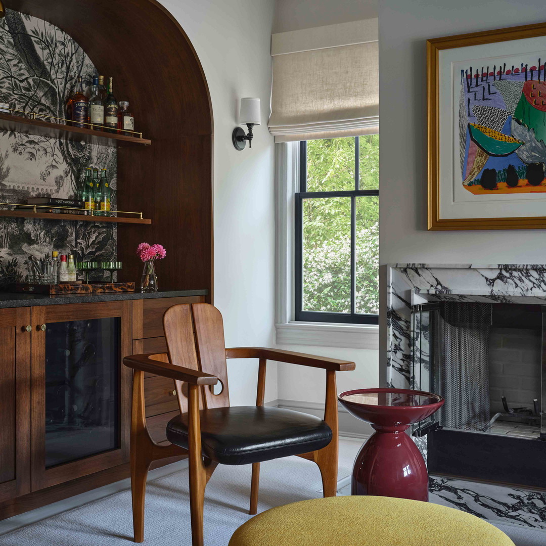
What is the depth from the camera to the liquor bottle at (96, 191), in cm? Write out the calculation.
Edges: (96, 167), (94, 214)
Actual size parallel to the image plane ≈ 26.5 cm
Apparent size = √((96 - 94)² + (214 - 167)²) = 47 px
Focal length ≈ 610 px
Distance = focal length × actual size / apparent size = 610 × 26.5 / 47 = 343.9 cm
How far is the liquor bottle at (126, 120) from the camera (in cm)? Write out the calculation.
Edges: (126, 101), (125, 135)
Actual size parallel to the image plane ≈ 19.5 cm
Apparent size = √((126 - 125)² + (135 - 101)²) = 34 px
Distance = focal length × actual size / apparent size = 610 × 19.5 / 34 = 349.9 cm
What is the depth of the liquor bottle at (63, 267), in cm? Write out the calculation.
Edges: (62, 254), (63, 283)
Actual size parallel to the image plane ≈ 14.2 cm
Apparent size = √((63 - 62)² + (283 - 254)²) = 29 px
Distance = focal length × actual size / apparent size = 610 × 14.2 / 29 = 298.7 cm
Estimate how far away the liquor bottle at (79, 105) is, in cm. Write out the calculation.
Edges: (79, 76), (79, 127)
Actual size parallel to the image plane ≈ 27.1 cm
Apparent size = 127 - 76 = 51 px
Distance = focal length × actual size / apparent size = 610 × 27.1 / 51 = 324.1 cm
